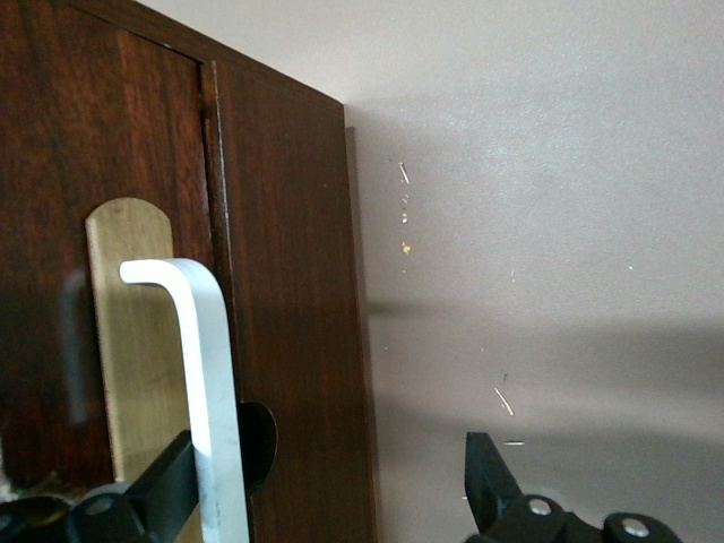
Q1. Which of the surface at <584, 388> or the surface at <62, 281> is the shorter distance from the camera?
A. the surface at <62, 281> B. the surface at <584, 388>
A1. A

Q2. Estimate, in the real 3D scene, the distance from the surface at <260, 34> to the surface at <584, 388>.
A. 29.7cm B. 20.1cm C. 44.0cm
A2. A

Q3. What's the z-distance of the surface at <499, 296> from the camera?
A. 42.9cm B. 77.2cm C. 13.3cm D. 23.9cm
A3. D

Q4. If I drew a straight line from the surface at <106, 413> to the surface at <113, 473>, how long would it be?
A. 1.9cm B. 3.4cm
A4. A

